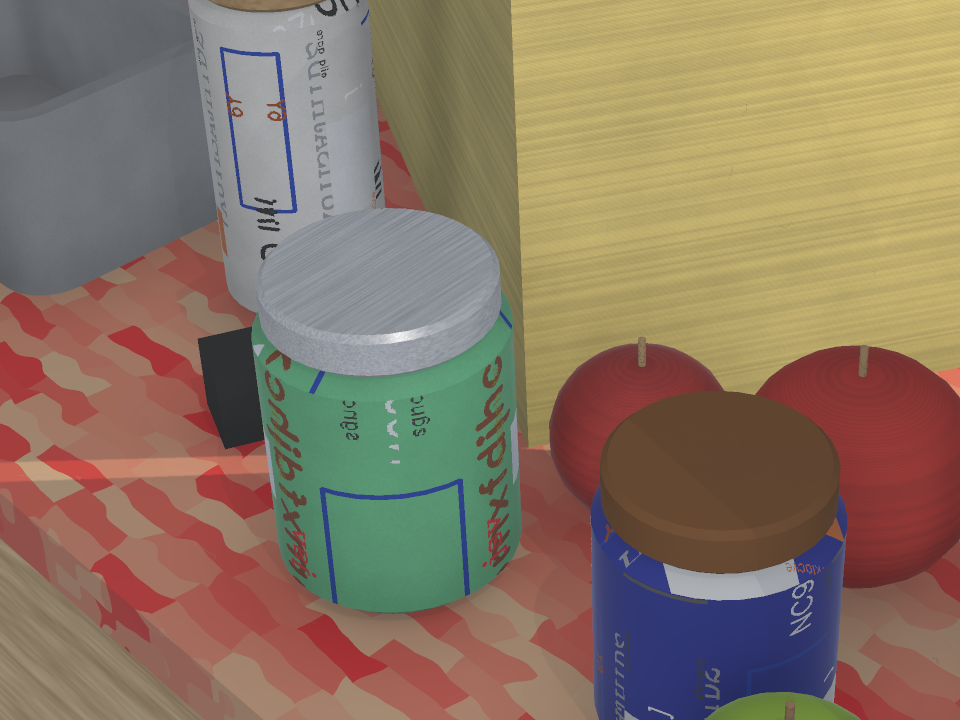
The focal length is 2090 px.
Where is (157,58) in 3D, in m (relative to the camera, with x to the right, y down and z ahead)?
(-0.126, -0.118, 0.817)

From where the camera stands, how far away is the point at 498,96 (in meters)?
0.68

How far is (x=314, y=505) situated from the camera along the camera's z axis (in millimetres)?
642

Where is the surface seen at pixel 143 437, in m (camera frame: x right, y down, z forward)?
(-0.120, 0.028, 0.748)

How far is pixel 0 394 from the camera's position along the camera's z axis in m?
0.77

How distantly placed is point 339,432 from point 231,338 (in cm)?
13.7

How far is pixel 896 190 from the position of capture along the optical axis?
2.323ft

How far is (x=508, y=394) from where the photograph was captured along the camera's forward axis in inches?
25.29

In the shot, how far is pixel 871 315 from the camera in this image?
2.415 ft

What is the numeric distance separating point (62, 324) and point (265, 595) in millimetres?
185

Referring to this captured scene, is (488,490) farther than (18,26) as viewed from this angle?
No

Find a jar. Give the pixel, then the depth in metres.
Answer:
(715, 557), 0.549 metres

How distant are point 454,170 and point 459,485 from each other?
0.594ft

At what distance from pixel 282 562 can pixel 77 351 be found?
153 mm

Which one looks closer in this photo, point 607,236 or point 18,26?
point 607,236

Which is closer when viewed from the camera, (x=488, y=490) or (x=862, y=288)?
(x=488, y=490)

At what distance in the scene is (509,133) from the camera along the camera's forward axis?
0.67 metres

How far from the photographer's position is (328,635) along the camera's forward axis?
0.66 meters
